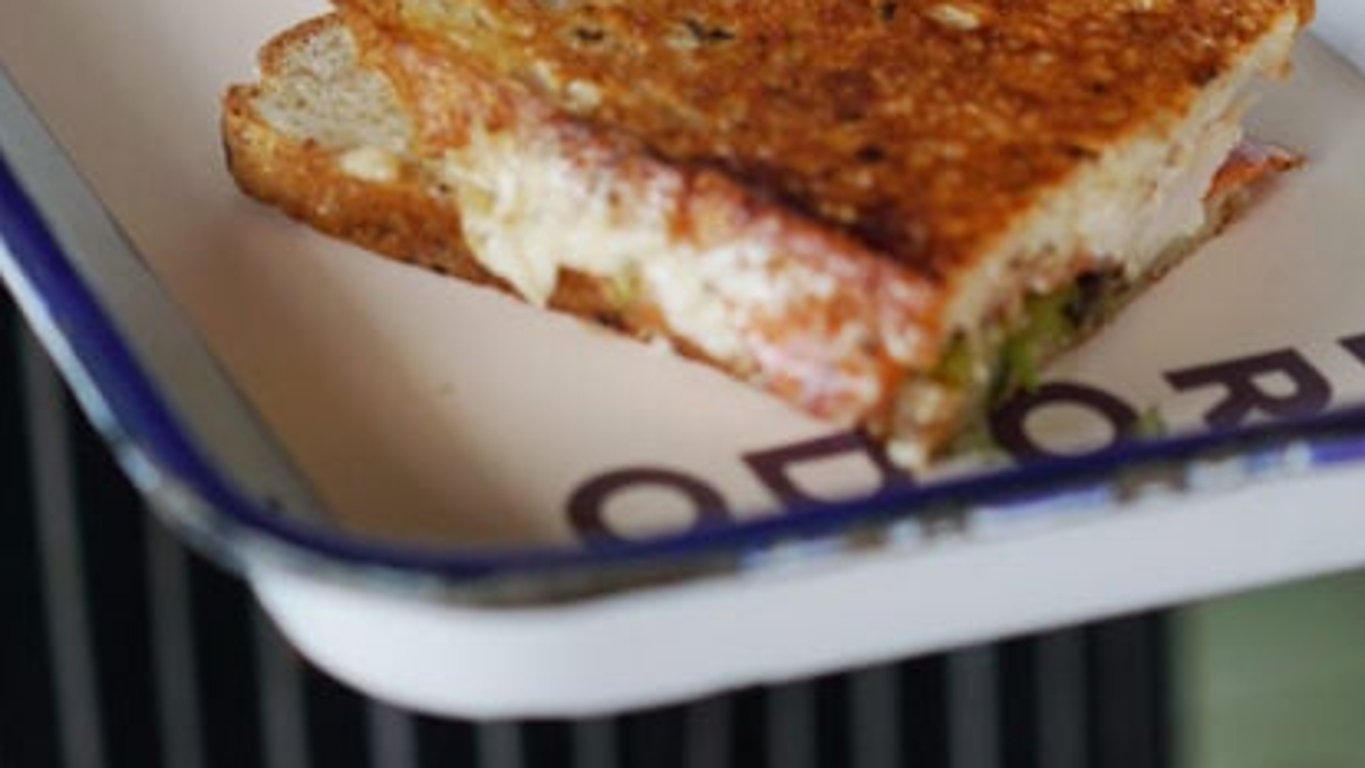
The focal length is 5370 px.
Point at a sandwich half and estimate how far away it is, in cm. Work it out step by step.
Pixel: (789, 107)
Opposite edges: (281, 37), (1274, 169)
Apparent size = √((1274 - 281)² + (169 - 37)²) = 1002 px
Physical size ≈ 13.9 cm
Depth = focal length × physical size / apparent size = 5370 × 13.9 / 1002 = 74.5 cm
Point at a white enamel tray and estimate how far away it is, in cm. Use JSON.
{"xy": [628, 469], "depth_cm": 69.9}
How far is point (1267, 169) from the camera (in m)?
0.76
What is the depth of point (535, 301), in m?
0.74
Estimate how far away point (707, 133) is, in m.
0.73
